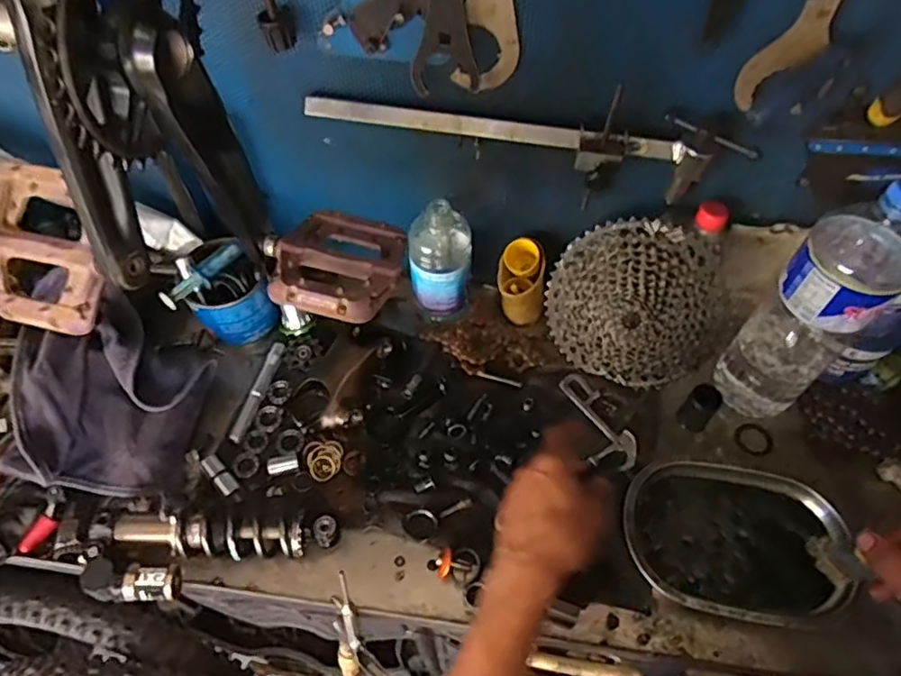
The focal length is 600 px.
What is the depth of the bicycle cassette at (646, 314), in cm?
66.4
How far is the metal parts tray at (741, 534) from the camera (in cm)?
60.1
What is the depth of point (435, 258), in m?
0.690
